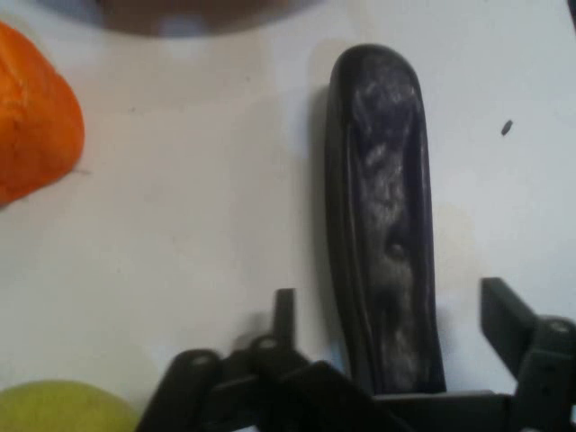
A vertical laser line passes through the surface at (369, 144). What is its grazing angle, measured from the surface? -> 88°
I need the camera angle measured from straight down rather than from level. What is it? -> 14°
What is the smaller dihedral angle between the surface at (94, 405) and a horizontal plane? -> 76°
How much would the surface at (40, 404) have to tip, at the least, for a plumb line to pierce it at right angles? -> 65°
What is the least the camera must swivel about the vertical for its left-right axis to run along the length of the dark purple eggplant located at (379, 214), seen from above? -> 89°
